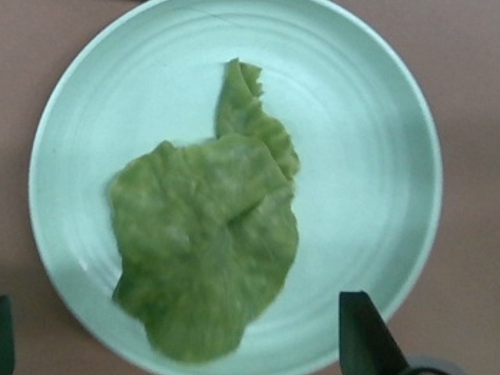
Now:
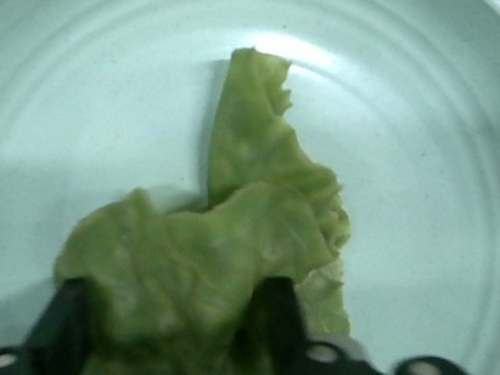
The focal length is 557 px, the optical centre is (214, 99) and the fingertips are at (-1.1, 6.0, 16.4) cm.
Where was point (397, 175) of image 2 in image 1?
[327, 134]
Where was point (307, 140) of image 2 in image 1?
[274, 111]
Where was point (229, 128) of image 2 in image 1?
[229, 103]
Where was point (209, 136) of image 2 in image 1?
[218, 108]
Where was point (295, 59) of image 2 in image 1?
[270, 65]
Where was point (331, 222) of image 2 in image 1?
[289, 161]
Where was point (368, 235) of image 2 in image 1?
[310, 168]
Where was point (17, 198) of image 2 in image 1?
[108, 141]
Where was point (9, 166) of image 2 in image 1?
[104, 123]
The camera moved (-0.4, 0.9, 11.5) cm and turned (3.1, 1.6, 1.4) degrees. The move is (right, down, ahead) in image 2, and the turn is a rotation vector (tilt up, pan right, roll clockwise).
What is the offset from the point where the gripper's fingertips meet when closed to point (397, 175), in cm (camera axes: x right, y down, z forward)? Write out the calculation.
Match in image 1: (327, 134)
Lens distortion: small
Corrected for the turn = (327, 134) rotated by (-3.1, -1.6, -1.4) degrees = (313, 162)
Parallax in x = 313 - 397 = -84 px
Pixels from centre = 313 - 214 = 99 px
Depth = (focal length × move right - pixels from centre × move ahead) / parallax = (557 × (-0.4) - 99 × 11.5) / (-84) = (-222.8 - 1138.5) / (-84) = -1361.3 / (-84) = 16.2 cm
Right of the camera = (x - centre x) × depth / focal length = (397 - 214) × 16.2 / 557 = 5.3 cm
Down from the camera = (y - centre y) × depth / focal length = (175 - 99) × 16.2 / 557 = 2.2 cm
Offset = (right, down, depth) - fingertips = (5.3, 2.2, 16.2) - (-1.1, 6.0, 16.4) = (6.4, -3.8, -0.2) cm
Would the fingertips close on that exact spot? no
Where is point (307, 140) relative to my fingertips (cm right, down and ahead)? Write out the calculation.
Match in image 1: (274, 111)
Lens distortion: small
Corrected for the turn = (274, 111) rotated by (-3.1, -1.6, -1.4) degrees = (259, 140)
Parallax in x = 259 - 307 = -48 px
Pixels from centre = 259 - 214 = 45 px
Depth = (focal length × move right - pixels from centre × move ahead) / parallax = (557 × (-0.4) - 45 × 11.5) / (-48) = (-222.8 - 517.5) / (-48) = -740.3 / (-48) = 15.4 cm
Right of the camera = (x - centre x) × depth / focal length = (307 - 214) × 15.4 / 557 = 2.6 cm
Down from the camera = (y - centre y) × depth / focal length = (140 - 99) × 15.4 / 557 = 1.1 cm
Offset = (right, down, depth) - fingertips = (2.6, 1.1, 15.4) - (-1.1, 6.0, 16.4) = (3.7, -4.9, -1.0) cm
Would the fingertips close on that exact spot? no
